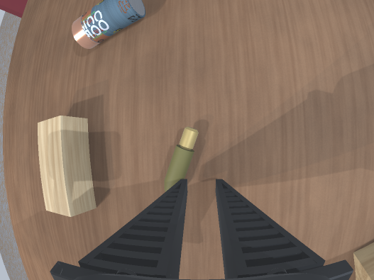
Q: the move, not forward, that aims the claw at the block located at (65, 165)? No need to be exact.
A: 11 cm left, then 1 cm up
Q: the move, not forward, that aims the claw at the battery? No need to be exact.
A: 7 cm left, then 12 cm up
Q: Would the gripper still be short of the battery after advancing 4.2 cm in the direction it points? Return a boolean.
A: False
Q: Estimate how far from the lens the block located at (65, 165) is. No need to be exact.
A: Roughly 14 cm
